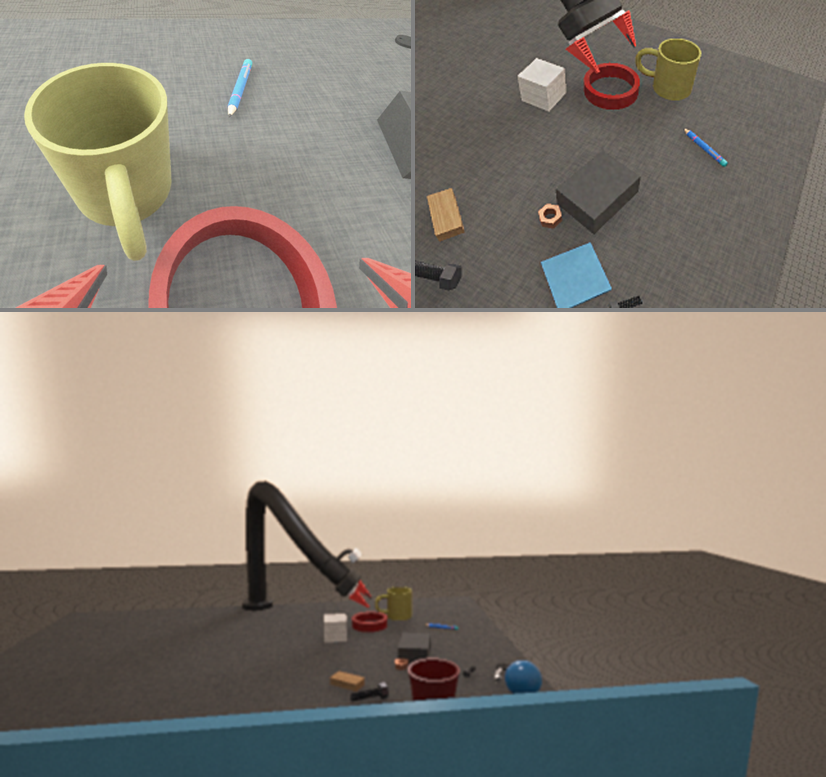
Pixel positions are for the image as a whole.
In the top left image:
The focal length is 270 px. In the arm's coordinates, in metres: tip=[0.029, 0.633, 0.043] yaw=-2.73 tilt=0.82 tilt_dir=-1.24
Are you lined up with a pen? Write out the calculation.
Pen: pixel (238, 87)
Where the gripper would land if lowered straight down: (217, 297)
Gap right in the picture ≈ 0.028 m
Gap up in the picture ≈ 0.177 m
Picture right, in the arm's axes = (cos(yaw), sin(yaw)) = (cos(-2.73), sin(-2.73)) = (-0.916, -0.400)
Picture up, in the arm's axes = (-sin(yaw), cos(yaw)) = (0.400, -0.916)
Move = gap right · picture right + gap up · picture up = 0.028 · (-0.916, -0.400) + 0.177 · (0.400, -0.916) = (0.045, -0.173) m
Target = tip + move = (0.029, 0.633) + (0.045, -0.173) = (0.074, 0.460) m
Distance to move = √(0.045² + (-0.173)²) = 0.179 m
Lined up (within 0.02 m)? 0.179 ≥ 0.02, so no
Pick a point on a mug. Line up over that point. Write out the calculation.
Mug: pixel (103, 122)
Where the gripper would land if lowered straight down: (217, 297)
Gap right in the picture ≈ -0.078 m
Gap up in the picture ≈ 0.105 m
Picture right, in the arm's axes = (cos(yaw), sin(yaw)) = (cos(-2.73), sin(-2.73)) = (-0.916, -0.400)
Picture up, in the arm's axes = (-sin(yaw), cos(yaw)) = (0.400, -0.916)
Move = gap right · picture right + gap up · picture up = -0.078 · (-0.916, -0.400) + 0.105 · (0.400, -0.916) = (0.113, -0.065) m
Target = tip + move = (0.029, 0.633) + (0.113, -0.065) = (0.142, 0.568) m
Distance to move = √(0.113² + (-0.065)²) = 0.130 m
Lined up before the move (within 0.02 m)? 0.130 ≥ 0.02, so no
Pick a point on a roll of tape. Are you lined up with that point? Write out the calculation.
Roll of tape: pixel (256, 230)
Where the gripper would land if lowered straight down: (217, 297)
Gap right in the picture ≈ 0.025 m
Gap up in the picture ≈ 0.034 m
Picture right, in the arm's axes = (cos(yaw), sin(yaw)) = (cos(-2.73), sin(-2.73)) = (-0.916, -0.400)
Picture up, in the arm's axes = (-sin(yaw), cos(yaw)) = (0.400, -0.916)
Move = gap right · picture right + gap up · picture up = 0.025 · (-0.916, -0.400) + 0.034 · (0.400, -0.916) = (-0.009, -0.041) m
Target = tip + move = (0.029, 0.633) + (-0.009, -0.041) = (0.020, 0.592) m
Distance to move = √((-0.009)² + (-0.041)²) = 0.042 m
Lined up (within 0.02 m)? 0.042 ≥ 0.02, so no
